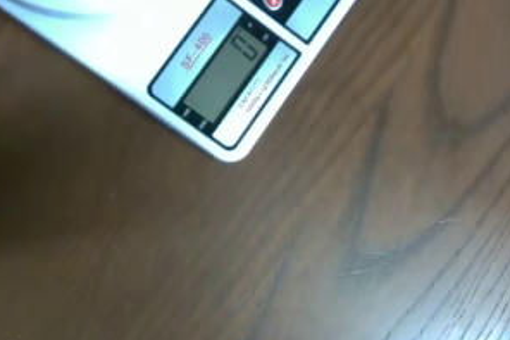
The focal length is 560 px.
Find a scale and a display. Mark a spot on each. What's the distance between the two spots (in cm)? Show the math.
Scale: at (200, 19), depth ≈ 29.6 cm
Display: at (238, 57), depth ≈ 30.0 cm
Gap in the image plane ≈ 2.8 cm
Depth gap = 30.0 - 29.6 = 0.4 cm
Distance = √(gap in the image plane² + depth gap²) = √(2.8² + 0.4²) = 2.8 cm
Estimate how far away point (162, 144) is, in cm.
31.0
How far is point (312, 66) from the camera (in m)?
0.323
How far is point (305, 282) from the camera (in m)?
0.311
